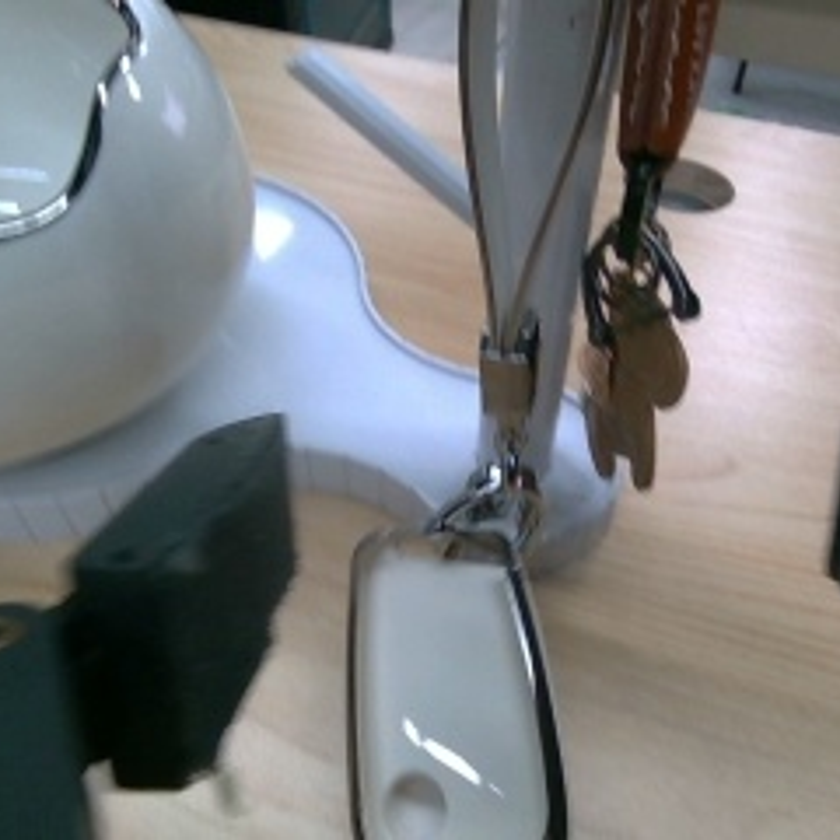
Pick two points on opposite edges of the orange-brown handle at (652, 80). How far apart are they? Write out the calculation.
Real span ≈ 1.2 cm
Endpoints: (624, 76), (697, 87)
Apparent span = √((697 - 624)² + (87 - 76)²) = 74 px
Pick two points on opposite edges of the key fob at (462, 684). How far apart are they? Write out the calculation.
Real span ≈ 3.8 cm
Endpoints: (351, 684), (547, 684)
Apparent span = 547 - 351 = 196 px
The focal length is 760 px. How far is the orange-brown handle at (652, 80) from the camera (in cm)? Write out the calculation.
Depth = focal length × real span / apparent span = 760 × 1.2 / 74 = 12.3 cm
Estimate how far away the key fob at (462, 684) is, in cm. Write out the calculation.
Depth = focal length × real span / apparent span = 760 × 3.8 / 196 = 14.7 cm
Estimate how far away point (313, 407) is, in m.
0.212
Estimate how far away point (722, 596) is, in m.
0.193
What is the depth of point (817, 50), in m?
1.334
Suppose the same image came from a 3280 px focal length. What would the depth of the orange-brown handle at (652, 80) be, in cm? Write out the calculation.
Depth = focal length × real span / apparent span = 3280 × 1.2 / 74 = 53.2 cm
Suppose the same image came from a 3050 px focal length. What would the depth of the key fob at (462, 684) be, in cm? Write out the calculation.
Depth = focal length × real span / apparent span = 3050 × 3.8 / 196 = 59.1 cm
